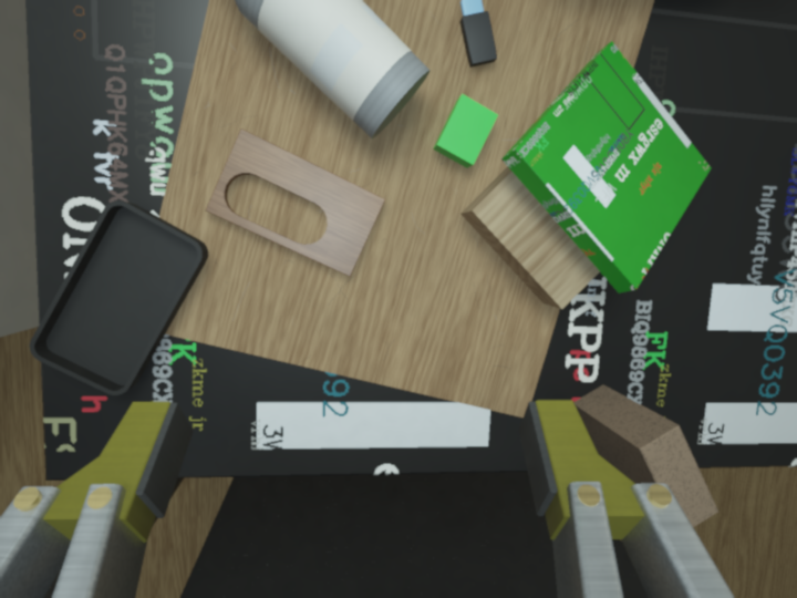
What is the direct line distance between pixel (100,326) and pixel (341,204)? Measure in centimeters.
17.3
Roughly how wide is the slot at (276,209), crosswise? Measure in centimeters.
2.8
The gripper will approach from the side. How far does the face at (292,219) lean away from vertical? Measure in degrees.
90
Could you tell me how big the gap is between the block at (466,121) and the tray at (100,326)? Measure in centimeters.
16.3
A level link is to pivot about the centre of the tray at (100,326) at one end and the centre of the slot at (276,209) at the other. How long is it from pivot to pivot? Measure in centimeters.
11.2
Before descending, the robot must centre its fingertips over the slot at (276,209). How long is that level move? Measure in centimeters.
7.9
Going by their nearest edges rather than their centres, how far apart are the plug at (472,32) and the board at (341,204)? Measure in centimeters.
10.5
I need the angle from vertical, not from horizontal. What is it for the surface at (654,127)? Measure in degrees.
69
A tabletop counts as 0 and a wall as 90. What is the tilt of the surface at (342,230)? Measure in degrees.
0
